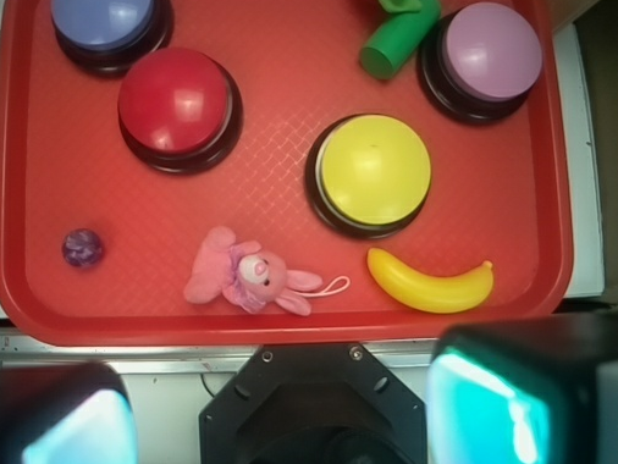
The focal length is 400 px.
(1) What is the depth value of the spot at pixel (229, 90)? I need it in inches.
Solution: It's roughly 10.3 in from the lens.
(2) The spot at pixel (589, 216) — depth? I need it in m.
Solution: Roughly 0.310 m.
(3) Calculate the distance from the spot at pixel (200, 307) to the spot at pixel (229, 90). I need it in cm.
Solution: Close to 14.6 cm.
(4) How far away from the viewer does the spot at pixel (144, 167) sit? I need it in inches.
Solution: The depth is 11.0 in.
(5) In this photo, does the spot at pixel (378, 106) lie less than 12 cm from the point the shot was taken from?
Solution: No.
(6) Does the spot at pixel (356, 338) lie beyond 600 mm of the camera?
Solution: No.
